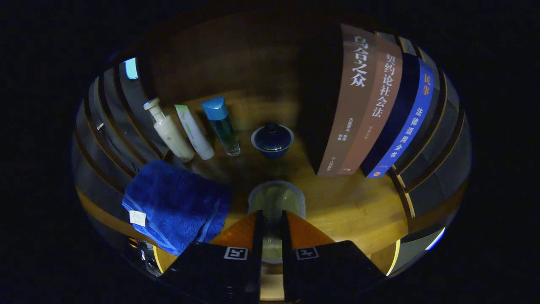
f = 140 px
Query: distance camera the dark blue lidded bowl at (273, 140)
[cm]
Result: about 22.8 cm
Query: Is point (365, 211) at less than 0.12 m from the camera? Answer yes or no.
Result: no
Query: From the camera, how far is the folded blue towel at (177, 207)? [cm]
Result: about 14.3 cm
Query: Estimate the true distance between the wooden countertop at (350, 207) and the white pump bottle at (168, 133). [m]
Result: about 0.358 m
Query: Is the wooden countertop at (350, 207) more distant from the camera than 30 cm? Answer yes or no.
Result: no
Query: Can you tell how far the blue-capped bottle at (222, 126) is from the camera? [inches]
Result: about 8.7 in
